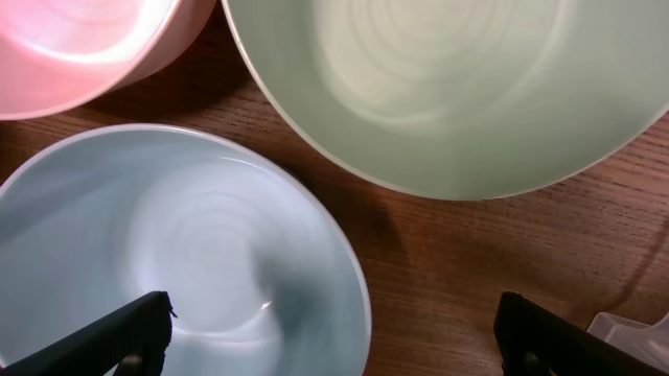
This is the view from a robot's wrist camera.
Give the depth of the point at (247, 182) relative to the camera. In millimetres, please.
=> 137 mm
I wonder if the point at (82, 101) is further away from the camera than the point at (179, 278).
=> no
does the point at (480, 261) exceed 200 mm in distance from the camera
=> no
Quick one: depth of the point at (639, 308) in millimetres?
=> 147 mm
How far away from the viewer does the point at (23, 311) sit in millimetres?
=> 113 mm
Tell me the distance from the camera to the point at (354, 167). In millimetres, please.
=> 87 mm
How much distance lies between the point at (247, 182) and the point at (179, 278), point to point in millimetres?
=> 56 mm
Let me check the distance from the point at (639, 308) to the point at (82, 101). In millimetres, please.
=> 220 mm
